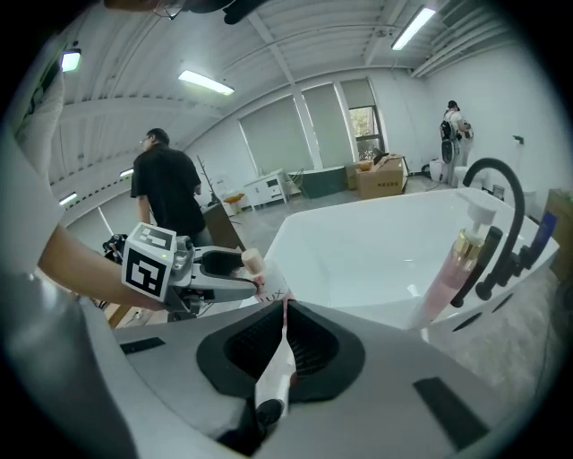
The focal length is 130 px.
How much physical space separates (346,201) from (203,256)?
2640mm

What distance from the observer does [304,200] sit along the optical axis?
317.5 cm

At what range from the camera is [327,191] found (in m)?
2.97

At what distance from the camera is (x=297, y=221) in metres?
0.90

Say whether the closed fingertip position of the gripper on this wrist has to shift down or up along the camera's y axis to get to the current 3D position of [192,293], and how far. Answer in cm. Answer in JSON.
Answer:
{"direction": "down", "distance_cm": 3.8}

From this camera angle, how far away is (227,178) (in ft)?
12.52

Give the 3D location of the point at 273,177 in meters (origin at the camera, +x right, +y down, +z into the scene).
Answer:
(-0.334, -1.290, 3.156)

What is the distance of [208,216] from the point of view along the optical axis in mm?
1273

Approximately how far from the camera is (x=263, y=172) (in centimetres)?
365.9

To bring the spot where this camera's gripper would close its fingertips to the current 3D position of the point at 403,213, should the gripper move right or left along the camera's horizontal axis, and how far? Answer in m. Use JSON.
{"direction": "right", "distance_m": 0.716}

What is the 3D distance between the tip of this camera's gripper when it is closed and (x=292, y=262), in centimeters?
60.8

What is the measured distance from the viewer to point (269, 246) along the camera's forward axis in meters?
1.93

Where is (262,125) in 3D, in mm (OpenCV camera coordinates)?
(-648, -2756, 3033)

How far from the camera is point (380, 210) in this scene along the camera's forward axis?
2.378ft

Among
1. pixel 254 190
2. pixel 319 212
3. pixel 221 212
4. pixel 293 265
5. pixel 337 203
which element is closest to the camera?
pixel 293 265

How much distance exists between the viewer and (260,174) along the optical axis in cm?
368.1

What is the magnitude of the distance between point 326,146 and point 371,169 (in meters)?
1.50

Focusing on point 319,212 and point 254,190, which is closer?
point 319,212

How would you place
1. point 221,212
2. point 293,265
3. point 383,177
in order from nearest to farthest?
point 293,265 < point 221,212 < point 383,177

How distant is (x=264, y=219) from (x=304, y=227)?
209.6 centimetres

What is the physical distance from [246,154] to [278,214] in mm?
2121

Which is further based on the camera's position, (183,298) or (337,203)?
(337,203)

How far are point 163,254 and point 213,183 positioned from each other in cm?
437.1

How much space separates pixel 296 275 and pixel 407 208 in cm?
78.2

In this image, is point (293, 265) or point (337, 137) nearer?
point (293, 265)

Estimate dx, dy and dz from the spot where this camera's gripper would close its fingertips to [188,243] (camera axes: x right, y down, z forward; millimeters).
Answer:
(-144, -33, 73)

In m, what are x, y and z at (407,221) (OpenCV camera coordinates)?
(0.749, -0.050, 0.674)
